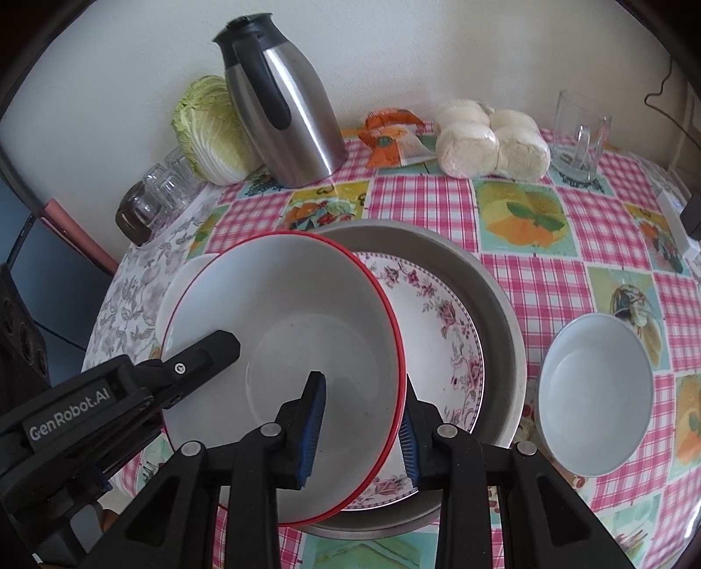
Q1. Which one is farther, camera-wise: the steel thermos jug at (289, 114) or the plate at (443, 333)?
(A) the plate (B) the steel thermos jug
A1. (B)

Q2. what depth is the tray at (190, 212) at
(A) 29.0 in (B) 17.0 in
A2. (B)

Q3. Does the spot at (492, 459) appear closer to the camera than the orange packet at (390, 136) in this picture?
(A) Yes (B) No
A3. (A)

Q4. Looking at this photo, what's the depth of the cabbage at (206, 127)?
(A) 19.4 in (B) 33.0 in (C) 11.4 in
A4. (C)

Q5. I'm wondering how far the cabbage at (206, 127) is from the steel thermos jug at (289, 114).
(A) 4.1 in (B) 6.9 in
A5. (B)

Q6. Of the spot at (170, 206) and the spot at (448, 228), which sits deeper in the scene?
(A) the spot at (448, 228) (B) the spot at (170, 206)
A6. (B)

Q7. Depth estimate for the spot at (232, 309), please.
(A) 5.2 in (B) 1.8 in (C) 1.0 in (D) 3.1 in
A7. (A)

